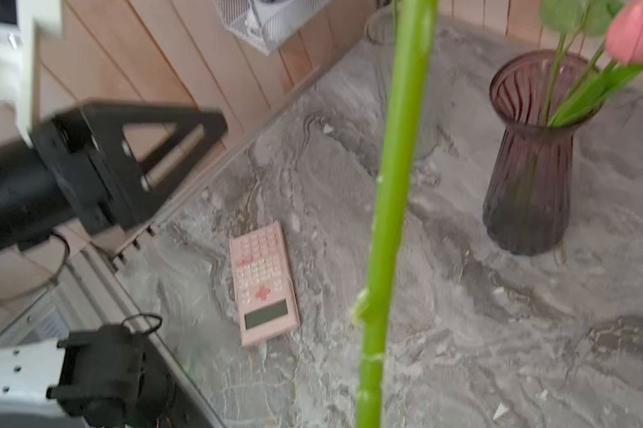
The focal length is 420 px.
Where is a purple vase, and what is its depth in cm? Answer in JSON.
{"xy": [524, 215], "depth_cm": 48.6}
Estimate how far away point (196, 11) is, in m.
0.649
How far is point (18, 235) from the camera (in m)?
0.255
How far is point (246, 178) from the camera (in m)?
0.710
